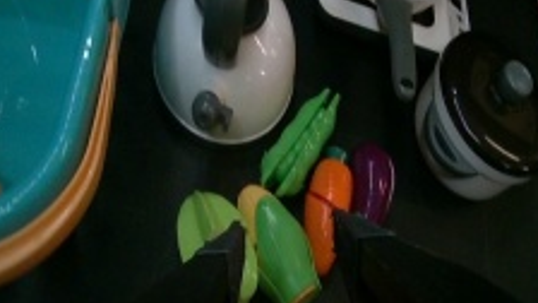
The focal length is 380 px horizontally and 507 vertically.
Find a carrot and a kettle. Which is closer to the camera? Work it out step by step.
Carrot: at (330, 186), depth ≈ 28.9 cm
Kettle: at (224, 54), depth ≈ 25.0 cm
Comparison: 25.0 < 28.9
Closer to the camera: kettle
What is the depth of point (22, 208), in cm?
14.3
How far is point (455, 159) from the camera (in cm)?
31.3
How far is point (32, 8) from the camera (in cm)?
30.6
